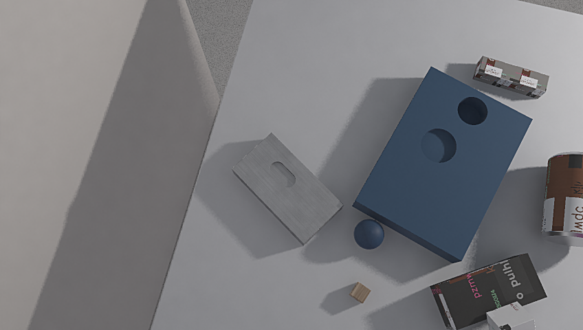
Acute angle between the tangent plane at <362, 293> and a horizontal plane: 0 degrees
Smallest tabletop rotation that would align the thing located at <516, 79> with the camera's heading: 72 degrees
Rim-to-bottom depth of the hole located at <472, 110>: 3.0 centimeters
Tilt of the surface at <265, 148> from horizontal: 0 degrees
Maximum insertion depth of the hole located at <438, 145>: 0.8 centimeters
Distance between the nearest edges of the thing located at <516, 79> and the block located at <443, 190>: 3.2 centimeters
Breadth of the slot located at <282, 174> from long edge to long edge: 2.0 centimeters
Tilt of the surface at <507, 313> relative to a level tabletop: 54 degrees
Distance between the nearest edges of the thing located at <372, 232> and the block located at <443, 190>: 0.6 centimeters
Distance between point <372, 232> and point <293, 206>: 10.7 centimeters
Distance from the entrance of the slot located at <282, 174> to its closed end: 0.5 centimeters
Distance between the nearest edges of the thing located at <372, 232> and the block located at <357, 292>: 4.3 centimeters
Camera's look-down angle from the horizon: 76 degrees
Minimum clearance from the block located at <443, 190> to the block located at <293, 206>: 1.4 centimeters
